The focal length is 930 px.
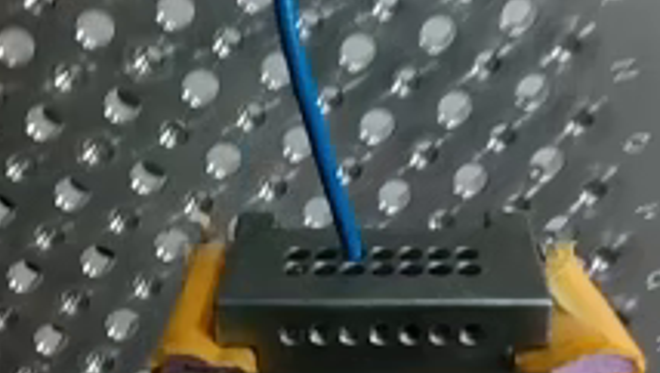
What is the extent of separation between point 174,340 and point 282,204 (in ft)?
0.382

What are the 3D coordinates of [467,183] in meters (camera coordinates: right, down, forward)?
(0.035, -0.001, 0.237)

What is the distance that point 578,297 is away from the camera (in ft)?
0.424

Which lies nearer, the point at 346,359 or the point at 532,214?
the point at 346,359

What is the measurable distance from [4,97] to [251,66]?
0.061 meters

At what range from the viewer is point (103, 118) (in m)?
0.233

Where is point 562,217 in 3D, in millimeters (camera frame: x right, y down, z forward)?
(61, 8, 241)

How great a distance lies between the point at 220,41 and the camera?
225mm

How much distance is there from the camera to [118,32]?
22.5 centimetres

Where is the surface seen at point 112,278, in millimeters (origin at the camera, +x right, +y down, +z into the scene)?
(-58, 24, 250)

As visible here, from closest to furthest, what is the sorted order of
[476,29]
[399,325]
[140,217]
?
1. [399,325]
2. [476,29]
3. [140,217]

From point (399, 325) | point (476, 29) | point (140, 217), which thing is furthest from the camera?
point (140, 217)

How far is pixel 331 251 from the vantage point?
0.133m

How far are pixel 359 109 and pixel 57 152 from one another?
0.077 metres

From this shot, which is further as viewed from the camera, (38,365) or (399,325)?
(38,365)

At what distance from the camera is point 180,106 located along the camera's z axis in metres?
0.231

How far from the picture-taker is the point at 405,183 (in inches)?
9.35

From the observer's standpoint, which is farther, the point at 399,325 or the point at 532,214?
the point at 532,214

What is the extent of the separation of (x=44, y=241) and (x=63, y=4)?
6.4 centimetres

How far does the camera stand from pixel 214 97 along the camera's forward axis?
230 mm

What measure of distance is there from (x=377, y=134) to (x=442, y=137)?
16 millimetres

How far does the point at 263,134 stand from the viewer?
0.233 metres
